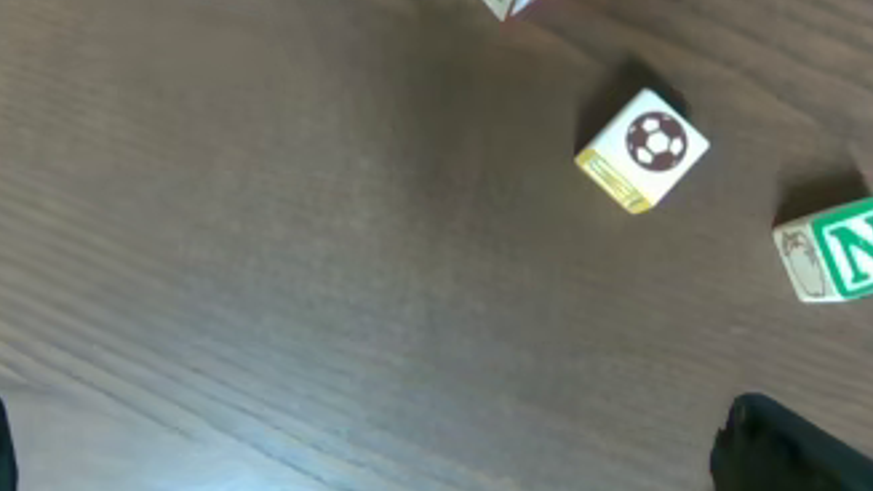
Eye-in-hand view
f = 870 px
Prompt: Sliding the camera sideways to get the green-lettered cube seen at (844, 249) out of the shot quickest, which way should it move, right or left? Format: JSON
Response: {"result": "left"}

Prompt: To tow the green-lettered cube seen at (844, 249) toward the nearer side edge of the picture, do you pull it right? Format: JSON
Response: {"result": "yes"}

